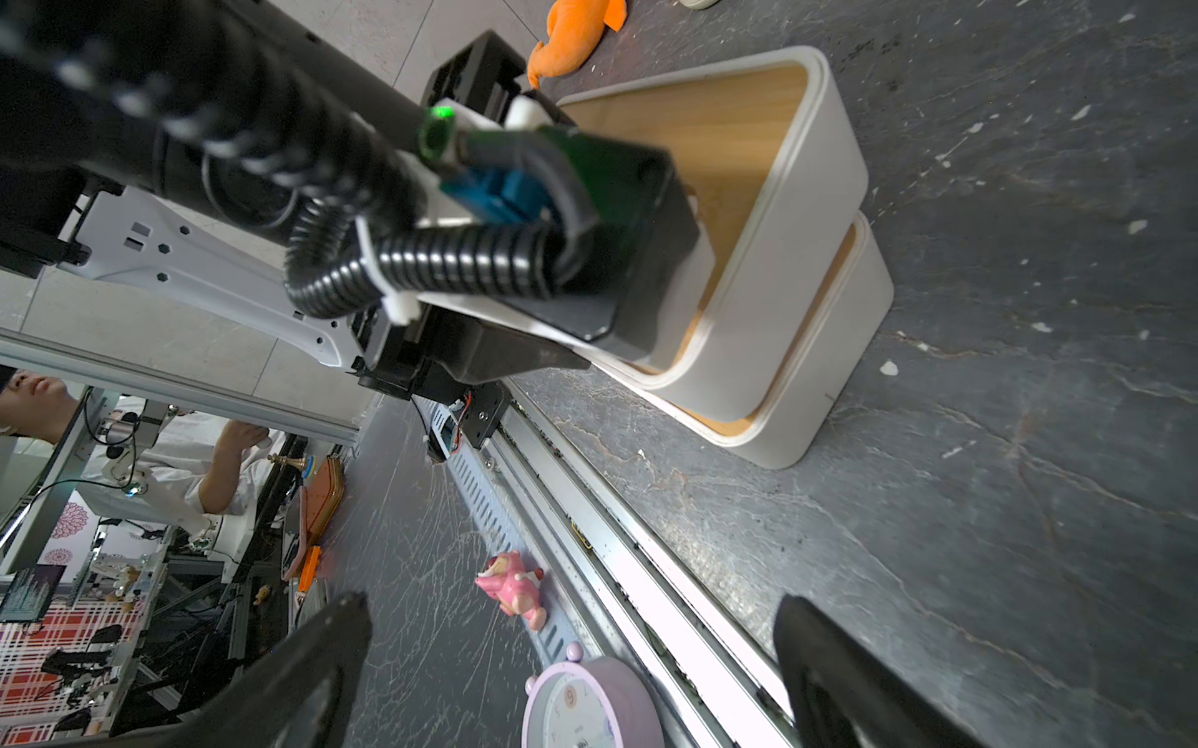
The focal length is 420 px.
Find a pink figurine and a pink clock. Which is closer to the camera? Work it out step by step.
Pink figurine: at (505, 580), depth: about 32.2 cm
Pink clock: at (588, 707), depth: about 24.4 cm
Comparison: 24.4 < 32.2
Closer: pink clock
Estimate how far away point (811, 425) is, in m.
0.222
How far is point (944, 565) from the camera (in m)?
0.180
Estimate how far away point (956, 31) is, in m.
0.245
